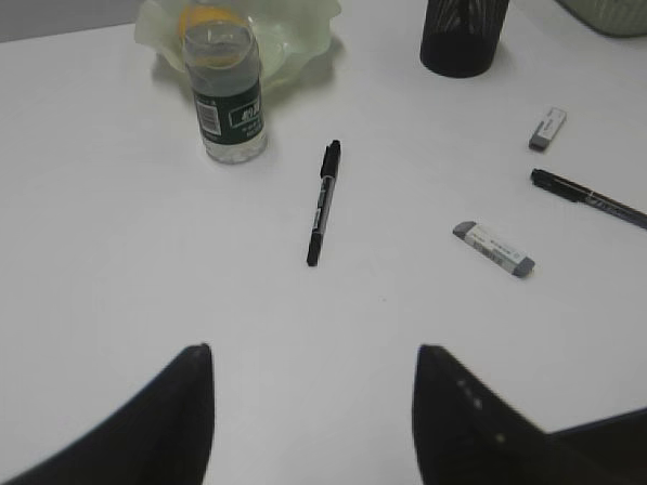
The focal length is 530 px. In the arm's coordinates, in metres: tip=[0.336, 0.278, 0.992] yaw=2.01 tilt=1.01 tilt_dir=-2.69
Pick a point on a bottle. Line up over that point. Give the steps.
Bottle: pixel (219, 43)
Spot straight below the gripper: below the picture
Gap right in the picture ~ -0.069 m
Gap up in the picture ~ 0.323 m
Picture right, in the arm's axes = (cos(yaw), sin(yaw)) = (cos(2.01), sin(2.01)) = (-0.425, 0.905)
Picture up, in the arm's axes = (-sin(yaw), cos(yaw)) = (-0.905, -0.425)
Move = gap right * picture right + gap up * picture up = -0.069 * (-0.425, 0.905) + 0.323 * (-0.905, -0.425) = (-0.263, -0.200) m
Goal = tip + move = (0.336, 0.278) + (-0.263, -0.200) = (0.073, 0.078) m
Length of the move = sqrt((-0.263)**2 + (-0.200)**2) = 0.330 m
Lined up before moving (within 0.02 m)? 0.330 >= 0.02, so no
